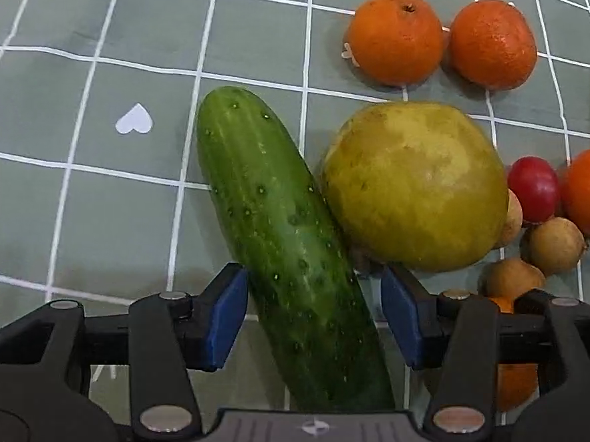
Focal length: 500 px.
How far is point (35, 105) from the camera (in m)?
0.188
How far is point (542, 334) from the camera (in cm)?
8.9
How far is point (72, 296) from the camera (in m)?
0.166
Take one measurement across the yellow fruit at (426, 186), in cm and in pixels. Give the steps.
Physical size ~ 6.3 cm
Endpoints: (322, 186), (506, 186)
Size in the image = 506 - 322 = 184 px
